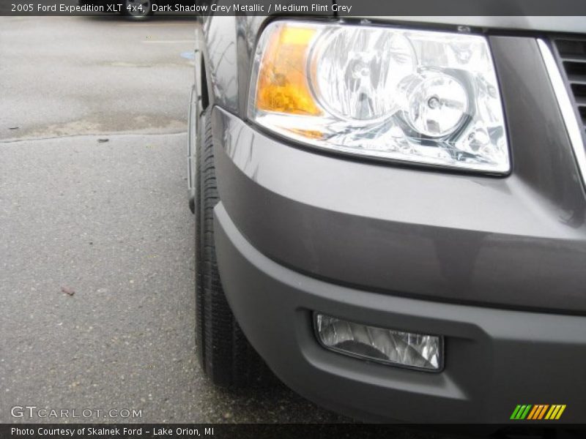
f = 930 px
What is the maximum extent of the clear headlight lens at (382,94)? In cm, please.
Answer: roughly 42.1 centimetres
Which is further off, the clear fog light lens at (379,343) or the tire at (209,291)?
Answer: the tire
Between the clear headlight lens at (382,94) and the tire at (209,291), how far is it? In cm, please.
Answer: roughly 60.2 centimetres
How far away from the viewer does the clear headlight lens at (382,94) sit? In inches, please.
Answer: roughly 61.0 inches
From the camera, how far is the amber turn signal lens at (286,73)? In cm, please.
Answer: roughly 158.1 centimetres
